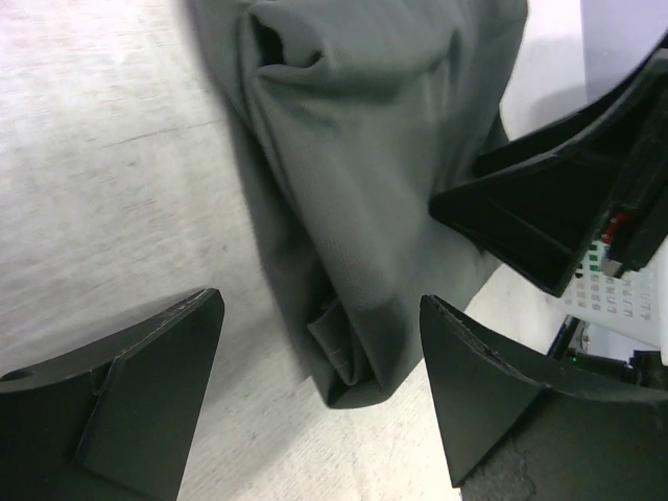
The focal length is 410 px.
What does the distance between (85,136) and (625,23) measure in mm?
701

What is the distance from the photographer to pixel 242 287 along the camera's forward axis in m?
0.164

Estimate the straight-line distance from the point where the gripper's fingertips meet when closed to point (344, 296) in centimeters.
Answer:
2.1

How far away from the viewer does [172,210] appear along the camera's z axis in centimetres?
14.2

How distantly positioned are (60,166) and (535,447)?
0.134 metres

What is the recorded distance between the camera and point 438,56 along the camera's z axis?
20.2 cm

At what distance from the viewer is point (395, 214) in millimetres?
198

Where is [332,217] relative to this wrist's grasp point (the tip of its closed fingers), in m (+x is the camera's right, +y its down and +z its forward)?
(0.005, -0.032, 0.011)

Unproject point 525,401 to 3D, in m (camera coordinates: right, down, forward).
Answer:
(0.032, 0.024, 0.067)

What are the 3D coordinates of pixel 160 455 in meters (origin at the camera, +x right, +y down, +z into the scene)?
(-0.043, 0.050, 0.102)

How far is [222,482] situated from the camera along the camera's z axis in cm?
16.0

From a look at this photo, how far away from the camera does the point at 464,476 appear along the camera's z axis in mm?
98

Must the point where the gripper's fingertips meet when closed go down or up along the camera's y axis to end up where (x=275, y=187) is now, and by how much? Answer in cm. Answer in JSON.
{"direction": "up", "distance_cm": 4.6}

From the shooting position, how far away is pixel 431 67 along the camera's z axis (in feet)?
0.670

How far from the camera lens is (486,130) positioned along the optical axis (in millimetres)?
262

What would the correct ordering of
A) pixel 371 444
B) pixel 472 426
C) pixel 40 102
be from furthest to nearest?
pixel 371 444, pixel 40 102, pixel 472 426

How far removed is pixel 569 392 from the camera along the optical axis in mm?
61

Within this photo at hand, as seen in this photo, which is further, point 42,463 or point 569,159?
point 569,159

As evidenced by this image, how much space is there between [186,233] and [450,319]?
0.308ft

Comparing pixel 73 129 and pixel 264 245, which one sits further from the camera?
pixel 264 245

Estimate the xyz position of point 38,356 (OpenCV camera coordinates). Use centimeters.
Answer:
(-8.3, 2.9, 11.5)

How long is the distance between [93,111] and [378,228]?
11.5 centimetres

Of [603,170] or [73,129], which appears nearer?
[73,129]

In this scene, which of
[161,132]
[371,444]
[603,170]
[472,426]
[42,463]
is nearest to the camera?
[42,463]

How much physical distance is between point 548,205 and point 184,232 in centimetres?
15.7

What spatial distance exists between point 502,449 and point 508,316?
0.323 meters

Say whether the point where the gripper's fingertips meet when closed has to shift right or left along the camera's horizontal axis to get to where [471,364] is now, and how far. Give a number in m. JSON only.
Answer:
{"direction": "right", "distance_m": 0.037}
